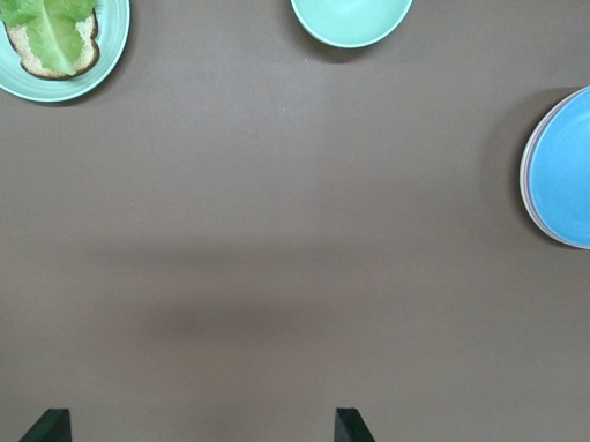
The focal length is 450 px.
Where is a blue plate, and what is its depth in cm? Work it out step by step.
Location: (560, 172)
Opposite edges: (560, 107), (560, 240)
Span in the image = 240 - 107 = 133 px
Real span ~ 15.9 cm
Distance from the camera = focal length * real span / span in the image = 450 * 15.9 / 133 = 53.8 cm
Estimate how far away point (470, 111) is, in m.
0.539
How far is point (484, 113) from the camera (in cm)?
53.9
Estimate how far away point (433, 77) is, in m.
0.530
